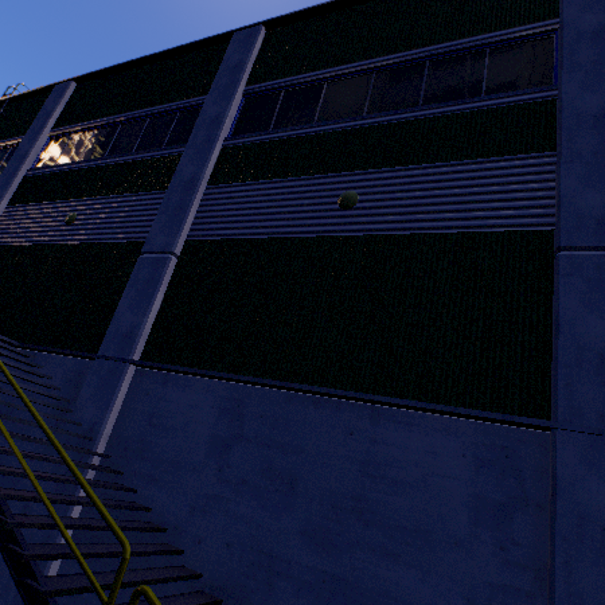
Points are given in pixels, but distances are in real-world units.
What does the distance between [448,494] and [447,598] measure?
1138 mm

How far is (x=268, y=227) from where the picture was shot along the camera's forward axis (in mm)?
8760

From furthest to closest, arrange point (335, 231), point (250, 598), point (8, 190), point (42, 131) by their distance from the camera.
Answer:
point (42, 131) → point (8, 190) → point (335, 231) → point (250, 598)

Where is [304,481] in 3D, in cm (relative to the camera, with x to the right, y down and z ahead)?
(1, 260, 619)

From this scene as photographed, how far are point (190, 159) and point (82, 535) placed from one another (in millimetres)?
8276

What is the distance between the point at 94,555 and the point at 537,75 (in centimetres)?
1032

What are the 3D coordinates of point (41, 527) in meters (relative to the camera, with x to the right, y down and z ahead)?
(-2.97, 2.55, 4.68)

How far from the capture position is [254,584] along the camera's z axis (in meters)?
5.79

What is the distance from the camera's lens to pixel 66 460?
458cm

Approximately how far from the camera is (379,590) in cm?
527

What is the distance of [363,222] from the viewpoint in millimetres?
7937

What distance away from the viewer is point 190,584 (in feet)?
20.0

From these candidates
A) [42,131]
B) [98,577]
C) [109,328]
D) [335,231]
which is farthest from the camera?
[42,131]

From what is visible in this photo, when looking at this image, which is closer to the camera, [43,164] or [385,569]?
[385,569]

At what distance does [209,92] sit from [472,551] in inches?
458

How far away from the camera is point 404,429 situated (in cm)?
604

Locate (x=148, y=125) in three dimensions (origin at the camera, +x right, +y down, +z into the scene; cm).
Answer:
(-458, -522, 1261)

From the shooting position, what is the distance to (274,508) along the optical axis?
243 inches

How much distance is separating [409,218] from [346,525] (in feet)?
16.4

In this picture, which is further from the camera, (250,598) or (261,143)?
(261,143)

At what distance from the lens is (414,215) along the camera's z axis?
7604 mm

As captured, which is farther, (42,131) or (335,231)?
(42,131)

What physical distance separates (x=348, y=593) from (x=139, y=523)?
3.23 meters
